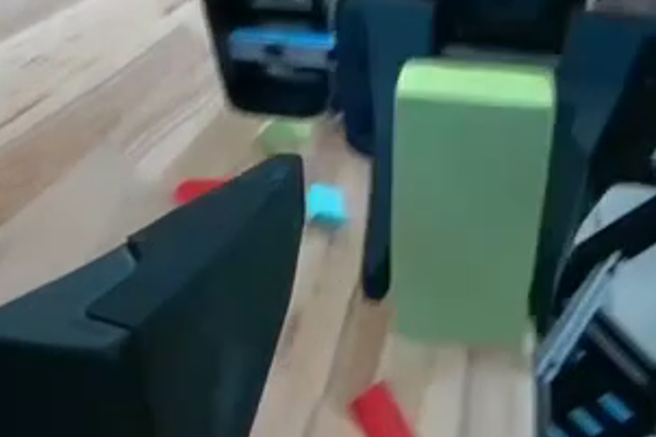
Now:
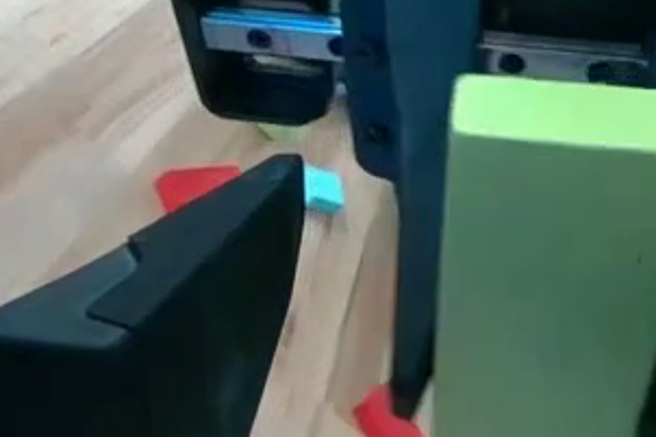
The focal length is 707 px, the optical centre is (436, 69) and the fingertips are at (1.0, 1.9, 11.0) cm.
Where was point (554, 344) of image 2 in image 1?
[473, 254]
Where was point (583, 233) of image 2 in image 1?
[487, 174]
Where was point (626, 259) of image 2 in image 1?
[516, 193]
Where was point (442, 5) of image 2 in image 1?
[408, 22]
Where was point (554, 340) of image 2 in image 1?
[472, 251]
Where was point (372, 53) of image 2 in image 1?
[356, 60]
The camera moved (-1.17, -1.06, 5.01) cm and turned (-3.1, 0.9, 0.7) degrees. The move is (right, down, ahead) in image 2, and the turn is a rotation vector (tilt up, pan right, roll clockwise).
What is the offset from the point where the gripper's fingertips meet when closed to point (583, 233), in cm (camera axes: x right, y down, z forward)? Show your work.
Match in image 1: (487, 174)
Lens distortion: small
Corrected for the turn = (487, 174) rotated by (3.1, -0.9, -0.7) degrees = (477, 135)
Shift in x = 477 - 583 = -106 px
Pixels from centre = 477 - 436 = 41 px
Depth = (focal length · move right - pixels from centre · move ahead) / shift = (707 · (-1.17) - 41 · 5.01) / (-106) = (-827.19 - 205.41) / (-106) = -1032.6 / (-106) = 9.7 cm
Right of the camera = (x - centre x) · depth / focal length = (583 - 436) · 9.7 / 707 = 2.0 cm
Down from the camera = (y - centre y) · depth / focal length = (233 - 69) · 9.7 / 707 = 2.3 cm
From the fingertips = (right, down, depth) - fingertips = (2.0, 2.3, 9.7) - (1.0, 1.9, 11.0) = (1.0, 0.4, -1.3) cm
If I closed now, would that point be between the fingertips? yes
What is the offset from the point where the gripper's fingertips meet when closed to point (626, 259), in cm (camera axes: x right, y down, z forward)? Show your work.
Match in image 1: (516, 193)
Lens distortion: small
Corrected for the turn = (516, 193) rotated by (3.1, -0.9, -0.7) degrees = (505, 153)
Shift in x = 505 - 626 = -121 px
Pixels from centre = 505 - 436 = 69 px
Depth = (focal length · move right - pixels from centre · move ahead) / shift = (707 · (-1.17) - 69 · 5.01) / (-121) = (-827.19 - 345.69) / (-121) = -1172.88 / (-121) = 9.7 cm
Right of the camera = (x - centre x) · depth / focal length = (626 - 436) · 9.7 / 707 = 2.6 cm
Down from the camera = (y - centre y) · depth / focal length = (259 - 69) · 9.7 / 707 = 2.6 cm
From the fingertips = (right, down, depth) - fingertips = (2.6, 2.6, 9.7) - (1.0, 1.9, 11.0) = (1.6, 0.7, -1.3) cm
If I closed now, would that point be between the fingertips? yes
